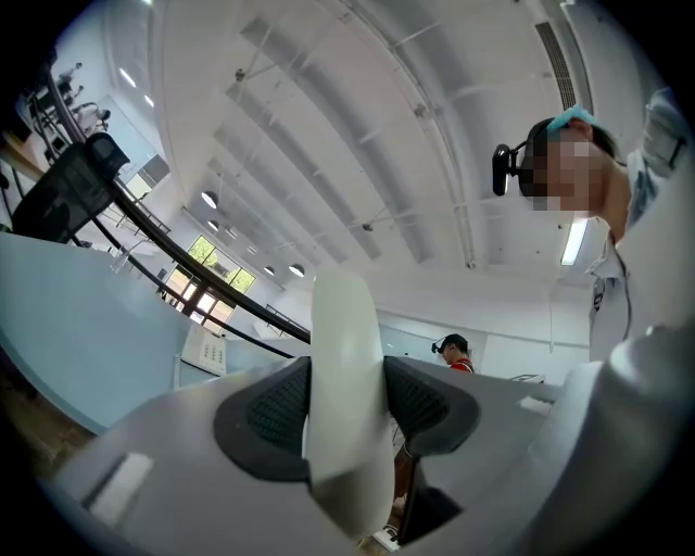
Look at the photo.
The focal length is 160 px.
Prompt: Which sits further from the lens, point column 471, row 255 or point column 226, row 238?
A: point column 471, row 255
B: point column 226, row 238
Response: B

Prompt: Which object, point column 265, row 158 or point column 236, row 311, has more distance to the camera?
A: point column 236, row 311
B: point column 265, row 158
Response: A

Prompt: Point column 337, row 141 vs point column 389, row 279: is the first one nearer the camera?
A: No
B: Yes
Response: B

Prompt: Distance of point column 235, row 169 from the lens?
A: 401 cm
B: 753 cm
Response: A

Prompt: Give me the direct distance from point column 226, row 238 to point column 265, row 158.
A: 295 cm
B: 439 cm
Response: B

